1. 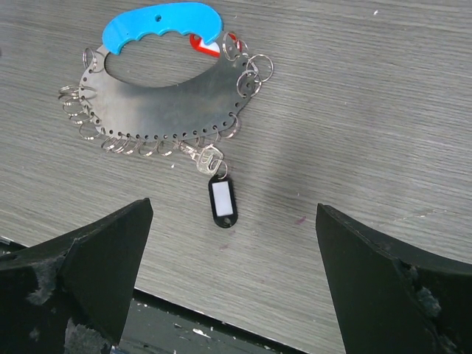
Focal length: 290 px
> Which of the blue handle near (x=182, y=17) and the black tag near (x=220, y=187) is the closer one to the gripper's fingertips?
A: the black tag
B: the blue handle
A
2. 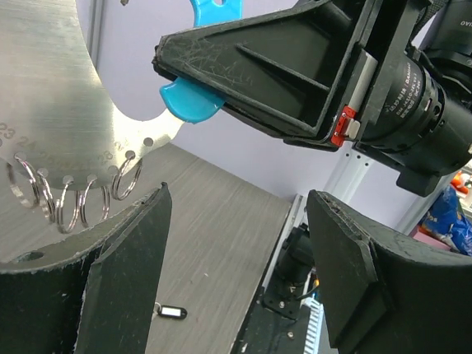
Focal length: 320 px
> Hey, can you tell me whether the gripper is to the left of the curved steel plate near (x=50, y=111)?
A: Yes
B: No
B
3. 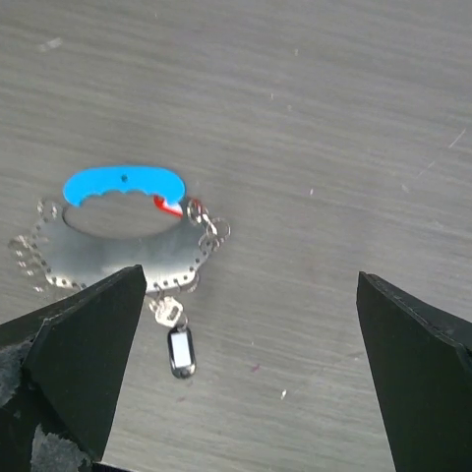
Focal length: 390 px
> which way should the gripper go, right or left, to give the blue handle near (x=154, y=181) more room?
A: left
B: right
B
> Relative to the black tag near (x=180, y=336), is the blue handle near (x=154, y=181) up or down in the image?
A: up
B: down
A
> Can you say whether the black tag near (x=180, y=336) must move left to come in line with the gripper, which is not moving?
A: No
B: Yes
A
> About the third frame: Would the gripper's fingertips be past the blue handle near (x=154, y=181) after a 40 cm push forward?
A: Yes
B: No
A
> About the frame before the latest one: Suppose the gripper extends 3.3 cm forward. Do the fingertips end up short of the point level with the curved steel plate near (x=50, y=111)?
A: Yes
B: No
B
